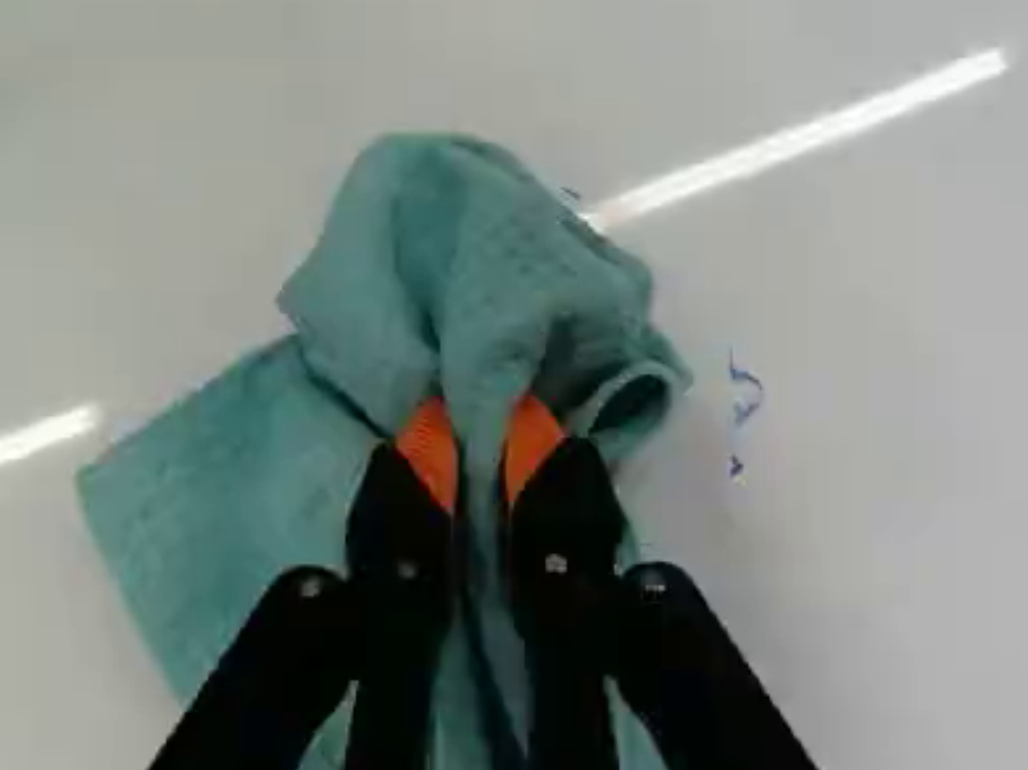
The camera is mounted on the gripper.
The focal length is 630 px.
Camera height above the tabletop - 0.215 m
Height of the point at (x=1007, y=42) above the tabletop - 0.000 m
